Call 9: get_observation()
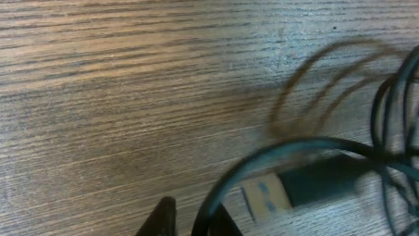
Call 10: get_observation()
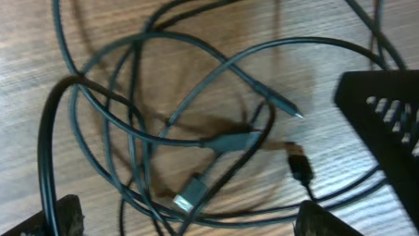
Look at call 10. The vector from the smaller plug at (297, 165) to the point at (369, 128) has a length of 10.4 cm.
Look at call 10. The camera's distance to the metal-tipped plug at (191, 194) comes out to 20.9 cm.
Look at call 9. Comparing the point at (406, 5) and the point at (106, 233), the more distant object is the point at (406, 5).
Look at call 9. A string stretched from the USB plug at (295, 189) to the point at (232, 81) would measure 7.3 cm.
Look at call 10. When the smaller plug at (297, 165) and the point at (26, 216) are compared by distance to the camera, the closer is the point at (26, 216).
